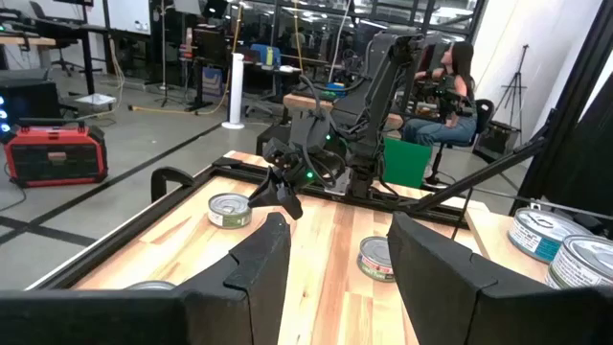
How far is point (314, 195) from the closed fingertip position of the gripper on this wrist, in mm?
659

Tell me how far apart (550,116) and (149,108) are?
14.766 ft

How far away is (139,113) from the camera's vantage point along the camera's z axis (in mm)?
3966

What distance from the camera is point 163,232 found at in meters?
0.549

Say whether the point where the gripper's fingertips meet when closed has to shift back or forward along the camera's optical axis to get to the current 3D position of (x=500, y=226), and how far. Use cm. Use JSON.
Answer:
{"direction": "forward", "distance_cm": 32.6}

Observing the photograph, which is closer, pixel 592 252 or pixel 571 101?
pixel 592 252

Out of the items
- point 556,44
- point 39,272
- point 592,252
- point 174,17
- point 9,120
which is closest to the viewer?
point 592,252

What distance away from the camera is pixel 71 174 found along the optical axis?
7.194 ft

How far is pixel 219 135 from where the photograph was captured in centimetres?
367.5

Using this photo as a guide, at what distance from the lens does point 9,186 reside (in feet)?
6.875

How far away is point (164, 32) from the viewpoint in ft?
14.030

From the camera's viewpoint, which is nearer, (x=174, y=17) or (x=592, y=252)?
(x=592, y=252)

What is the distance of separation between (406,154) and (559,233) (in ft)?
5.083

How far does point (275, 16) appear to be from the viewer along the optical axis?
423.0 cm

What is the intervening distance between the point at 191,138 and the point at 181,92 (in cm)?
185.6

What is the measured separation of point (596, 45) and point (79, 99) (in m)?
4.327

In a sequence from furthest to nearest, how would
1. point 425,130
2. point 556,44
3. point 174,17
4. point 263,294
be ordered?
point 174,17 > point 556,44 > point 425,130 > point 263,294

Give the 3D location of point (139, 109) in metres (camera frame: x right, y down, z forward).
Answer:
(-2.270, -0.876, 4.105)

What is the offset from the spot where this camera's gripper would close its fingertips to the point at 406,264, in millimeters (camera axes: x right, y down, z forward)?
(17, 6, -22)

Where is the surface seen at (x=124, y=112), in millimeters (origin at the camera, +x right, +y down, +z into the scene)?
(-2343, -797, 3903)

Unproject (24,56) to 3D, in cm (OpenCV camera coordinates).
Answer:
(-279.7, -117.0, 301.4)

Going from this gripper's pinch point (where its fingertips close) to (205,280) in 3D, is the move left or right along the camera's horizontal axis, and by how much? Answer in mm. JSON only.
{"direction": "left", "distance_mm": 31}

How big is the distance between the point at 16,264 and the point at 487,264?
2081mm

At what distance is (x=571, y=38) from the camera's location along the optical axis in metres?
3.662

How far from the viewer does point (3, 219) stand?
1.774 meters

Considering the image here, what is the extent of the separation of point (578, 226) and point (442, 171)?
3.209m
